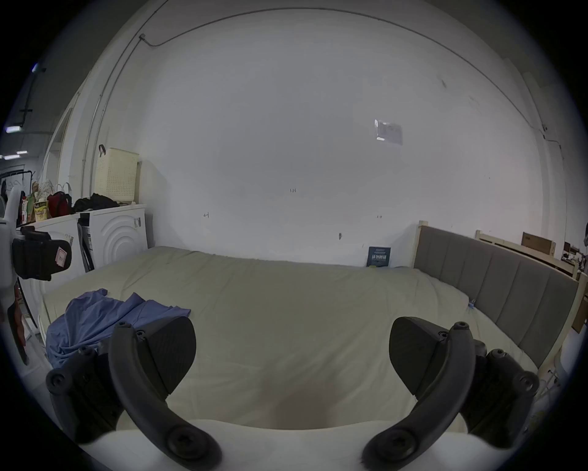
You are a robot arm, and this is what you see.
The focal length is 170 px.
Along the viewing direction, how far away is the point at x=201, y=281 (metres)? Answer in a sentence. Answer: That's 0.725 m.
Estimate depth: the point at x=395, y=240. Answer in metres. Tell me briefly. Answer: Somewhere near 1.136 m.
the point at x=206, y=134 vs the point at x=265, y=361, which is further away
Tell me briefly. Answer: Farther: the point at x=206, y=134
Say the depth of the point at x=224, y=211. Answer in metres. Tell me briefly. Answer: 1.187 m from the camera.
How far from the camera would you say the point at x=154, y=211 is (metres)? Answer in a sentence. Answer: It's about 1.233 m away.
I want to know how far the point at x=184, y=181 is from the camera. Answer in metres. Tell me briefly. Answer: About 1.169 m from the camera.
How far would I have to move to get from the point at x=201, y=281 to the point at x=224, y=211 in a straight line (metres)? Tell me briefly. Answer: Roughly 0.607 m.
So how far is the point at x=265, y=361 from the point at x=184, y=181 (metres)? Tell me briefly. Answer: Estimated: 1.365 m.
